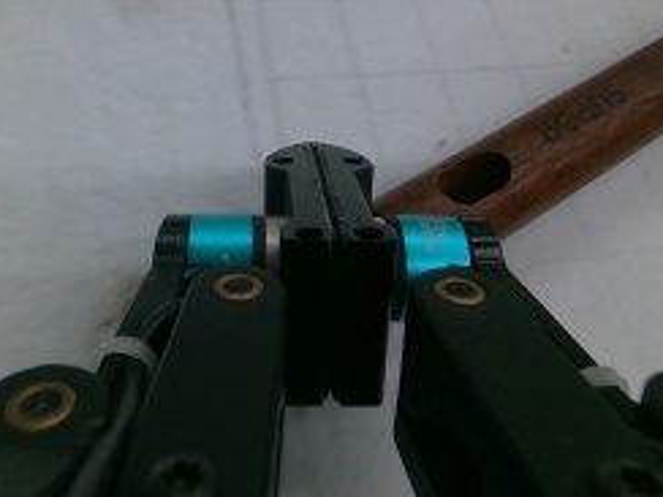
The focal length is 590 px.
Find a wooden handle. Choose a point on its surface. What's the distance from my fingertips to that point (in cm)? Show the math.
Where the fingertips would meet: pixel (308, 210), depth ≈ 11.4 cm
Wooden handle: pixel (634, 101), depth ≈ 11.9 cm
Forward = object depth - fingertip depth = 11.9 - 11.4 = 0.5 cm
Right of the fingertips ≈ 6.7 cm
Down from the fingertips ≈ -2.2 cm
Total distance = √(forward² + right² + down²) = √(0.5² + 6.7² + (-2.2)²) = 7.1 cm
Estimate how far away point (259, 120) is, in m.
0.124
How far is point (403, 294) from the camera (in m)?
0.079
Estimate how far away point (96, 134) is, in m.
0.118
